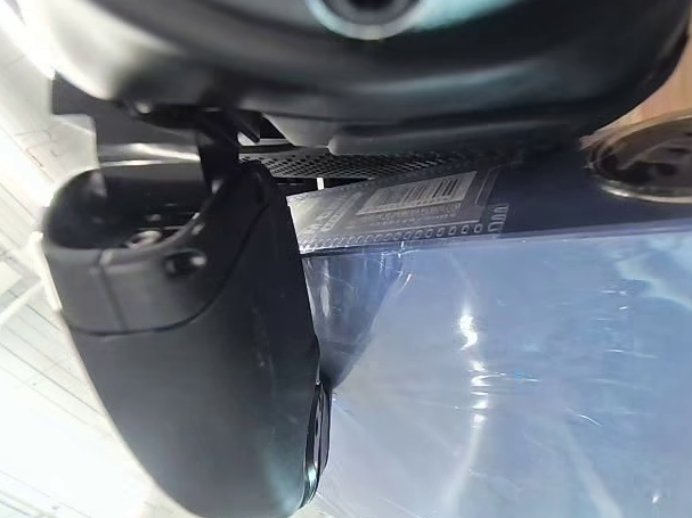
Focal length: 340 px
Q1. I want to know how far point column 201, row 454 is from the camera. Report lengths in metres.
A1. 0.063 m

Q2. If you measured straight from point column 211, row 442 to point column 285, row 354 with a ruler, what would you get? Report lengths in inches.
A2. 0.8 in

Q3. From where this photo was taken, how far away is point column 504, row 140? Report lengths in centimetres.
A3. 6.0 cm

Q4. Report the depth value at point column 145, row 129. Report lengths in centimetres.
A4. 4.9 cm

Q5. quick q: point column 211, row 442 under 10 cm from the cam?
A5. yes

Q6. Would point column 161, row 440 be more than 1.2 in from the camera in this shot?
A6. yes

